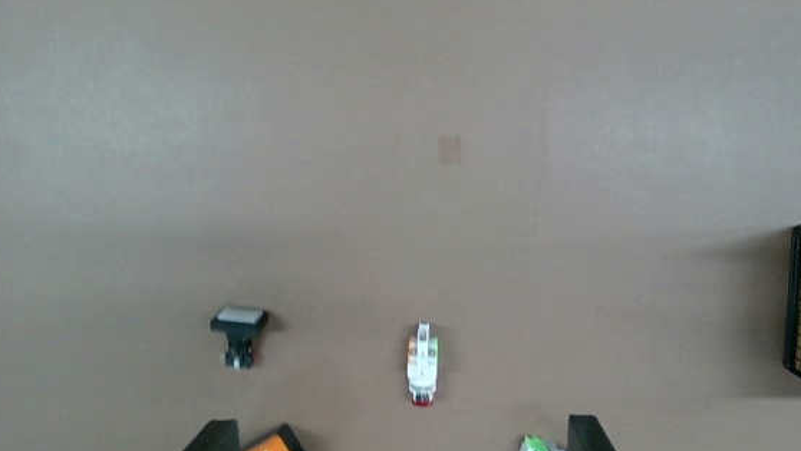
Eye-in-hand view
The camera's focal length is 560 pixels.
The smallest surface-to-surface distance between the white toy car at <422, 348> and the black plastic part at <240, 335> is 15 centimetres.
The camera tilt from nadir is 8°.
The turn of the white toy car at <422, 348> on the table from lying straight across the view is 89°.
